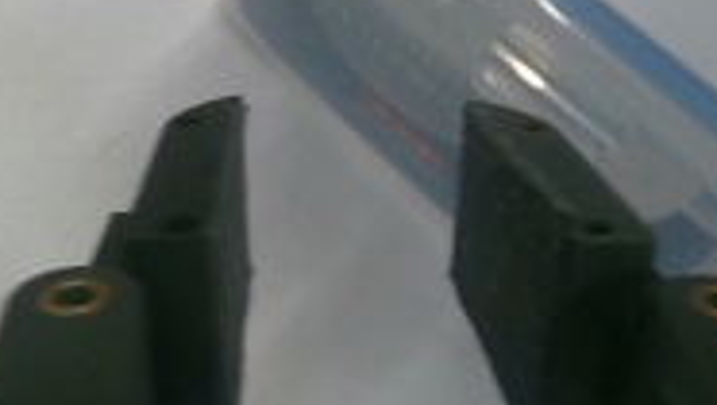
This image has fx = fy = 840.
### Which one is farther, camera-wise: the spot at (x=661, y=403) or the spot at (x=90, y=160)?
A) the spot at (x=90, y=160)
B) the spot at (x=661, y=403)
A

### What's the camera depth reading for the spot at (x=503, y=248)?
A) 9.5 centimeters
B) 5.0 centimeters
A

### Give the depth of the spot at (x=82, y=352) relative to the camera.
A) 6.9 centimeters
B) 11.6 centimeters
A

